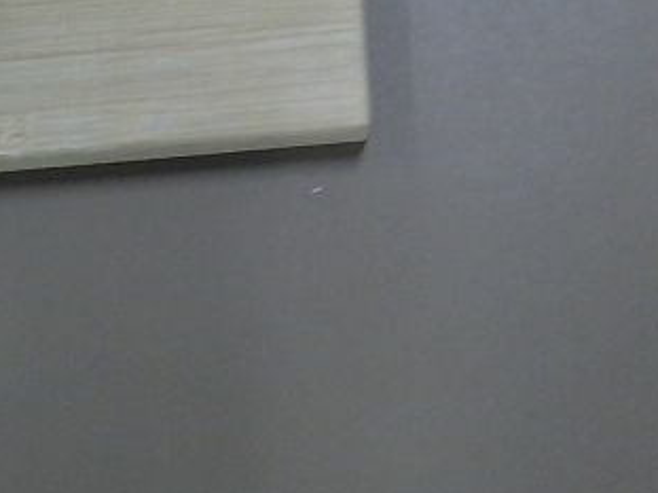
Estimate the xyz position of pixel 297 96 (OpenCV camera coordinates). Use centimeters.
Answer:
(-1.3, -5.8, 38.3)

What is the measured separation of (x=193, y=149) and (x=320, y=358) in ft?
0.319

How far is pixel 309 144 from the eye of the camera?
397 millimetres

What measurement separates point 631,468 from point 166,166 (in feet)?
0.710

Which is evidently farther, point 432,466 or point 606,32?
point 606,32

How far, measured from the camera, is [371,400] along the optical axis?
1.250ft

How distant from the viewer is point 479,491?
14.73 inches

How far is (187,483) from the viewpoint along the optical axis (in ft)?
1.240

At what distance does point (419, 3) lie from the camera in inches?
15.96

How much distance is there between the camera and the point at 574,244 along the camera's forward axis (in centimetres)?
38.8

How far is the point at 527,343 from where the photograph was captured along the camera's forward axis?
382mm

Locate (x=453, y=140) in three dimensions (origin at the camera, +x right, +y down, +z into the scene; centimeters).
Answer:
(4.9, -4.2, 39.6)

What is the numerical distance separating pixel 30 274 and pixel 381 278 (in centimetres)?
14.3

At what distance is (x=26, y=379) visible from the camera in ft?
1.269

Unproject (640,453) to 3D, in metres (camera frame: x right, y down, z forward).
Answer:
(0.117, 0.078, 0.375)

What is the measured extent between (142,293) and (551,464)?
0.172m

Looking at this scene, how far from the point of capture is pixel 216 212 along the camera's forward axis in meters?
0.395

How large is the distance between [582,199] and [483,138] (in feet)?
0.149

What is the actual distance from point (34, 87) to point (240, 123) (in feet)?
0.278
